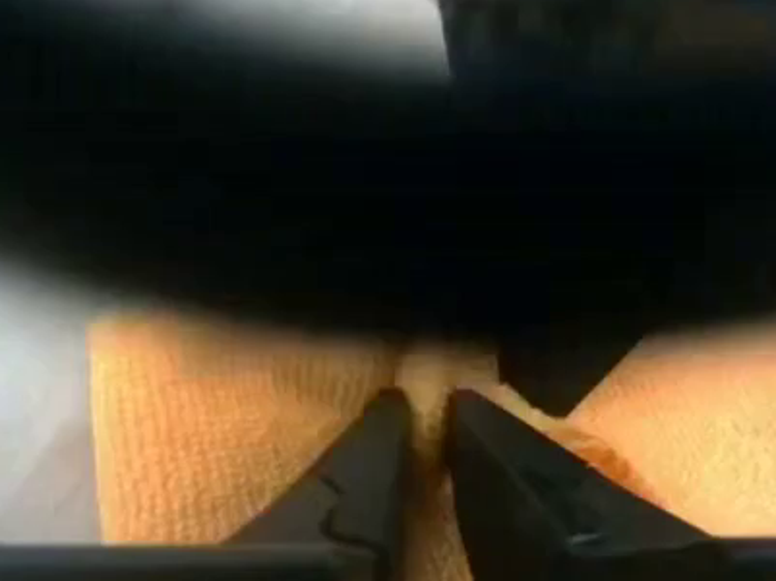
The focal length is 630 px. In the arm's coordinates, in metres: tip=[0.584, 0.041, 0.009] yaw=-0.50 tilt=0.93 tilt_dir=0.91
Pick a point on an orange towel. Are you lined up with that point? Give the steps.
Orange towel: pixel (422, 368)
Where the gripper would land if lowered straight down: (406, 435)
Gap right in the image: about 0.002 m
Gap up in the image: about 0.011 m
Image right, in the arm's axes = (cos(yaw), sin(yaw)) = (cos(-0.50), sin(-0.50)) = (0.878, -0.479)
Image up, in the arm's axes = (-sin(yaw), cos(yaw)) = (0.479, 0.878)
Move = gap right * image right + gap up * image up = 0.002 * (0.878, -0.479) + 0.011 * (0.479, 0.878) = (0.007, 0.009) m
Goal = tip + move = (0.584, 0.041) + (0.007, 0.009) = (0.591, 0.050) m
Distance to move = sqrt(0.007^2 + 0.009^2) = 0.011 m
Lined up (within 0.02 m)? 0.011 < 0.02, so yes
